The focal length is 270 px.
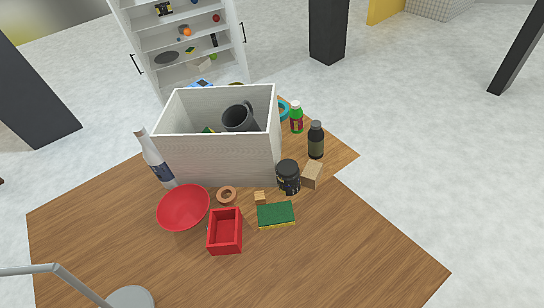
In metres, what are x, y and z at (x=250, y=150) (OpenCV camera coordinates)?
(-0.054, -0.009, 0.686)

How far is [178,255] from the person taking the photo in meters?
0.697

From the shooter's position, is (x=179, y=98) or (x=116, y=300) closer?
(x=116, y=300)

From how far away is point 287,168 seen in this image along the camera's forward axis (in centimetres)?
71.5

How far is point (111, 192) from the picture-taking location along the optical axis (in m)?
0.859

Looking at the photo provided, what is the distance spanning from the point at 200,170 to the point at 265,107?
0.266 m

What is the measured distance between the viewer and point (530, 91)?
1.997 metres

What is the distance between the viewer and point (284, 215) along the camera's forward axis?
2.322ft

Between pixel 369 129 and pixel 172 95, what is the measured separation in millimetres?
1510

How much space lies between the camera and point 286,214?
0.708 meters

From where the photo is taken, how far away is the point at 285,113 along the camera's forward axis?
3.202 feet

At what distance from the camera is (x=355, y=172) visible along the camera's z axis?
170.4 cm

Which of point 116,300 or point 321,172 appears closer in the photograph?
point 116,300

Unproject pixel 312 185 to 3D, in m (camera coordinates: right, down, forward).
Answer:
(0.114, 0.089, 0.765)

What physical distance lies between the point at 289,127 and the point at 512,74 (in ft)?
6.160

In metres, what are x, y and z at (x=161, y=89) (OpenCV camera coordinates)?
(-1.048, -0.610, 2.594)

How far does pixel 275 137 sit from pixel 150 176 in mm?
440

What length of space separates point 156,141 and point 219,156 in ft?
0.527

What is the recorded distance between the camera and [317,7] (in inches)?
88.56

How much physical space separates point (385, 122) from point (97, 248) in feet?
6.028
